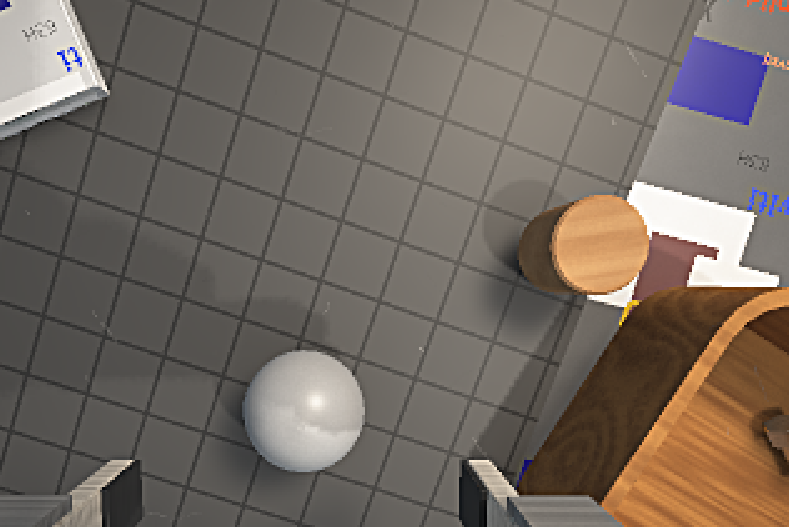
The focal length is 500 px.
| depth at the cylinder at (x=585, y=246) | 16.4 cm |
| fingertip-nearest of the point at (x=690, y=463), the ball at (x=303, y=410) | The ball at (x=303, y=410) |
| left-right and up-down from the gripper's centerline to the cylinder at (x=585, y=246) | Right 9.1 cm and up 6.5 cm |
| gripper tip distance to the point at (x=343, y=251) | 9.7 cm |
